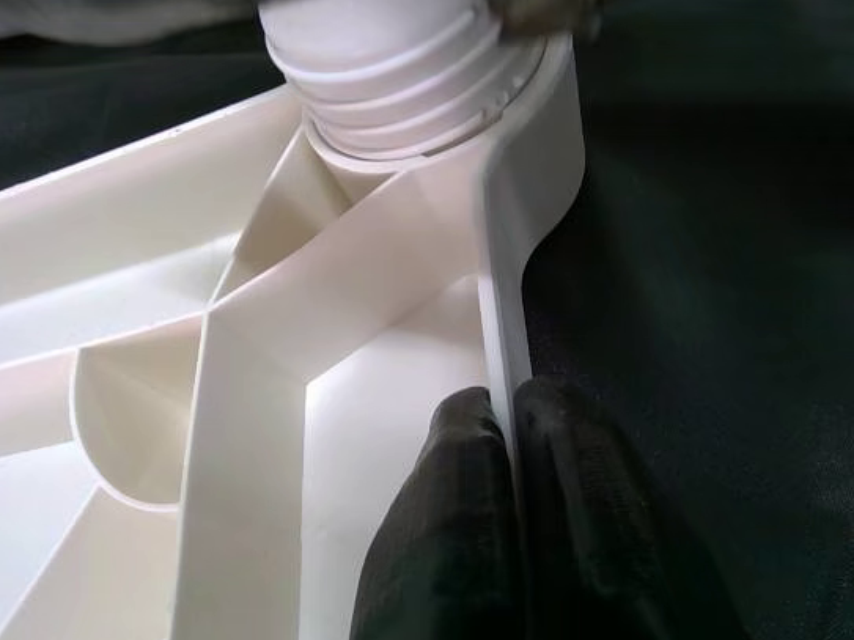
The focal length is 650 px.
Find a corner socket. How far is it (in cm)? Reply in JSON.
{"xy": [422, 109], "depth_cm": 11.4}
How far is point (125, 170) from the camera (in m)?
0.184
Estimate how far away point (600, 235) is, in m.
0.149
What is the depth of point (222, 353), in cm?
13.4
